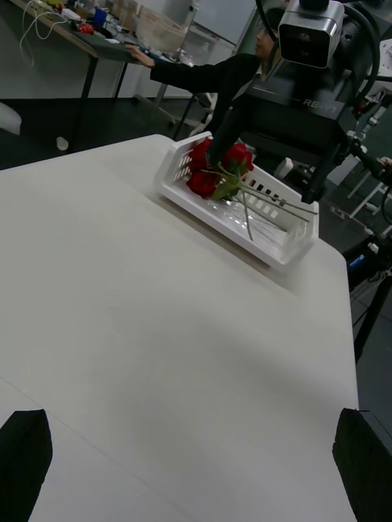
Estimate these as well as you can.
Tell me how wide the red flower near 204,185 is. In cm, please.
6.7
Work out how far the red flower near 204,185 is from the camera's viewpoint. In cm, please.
77.7
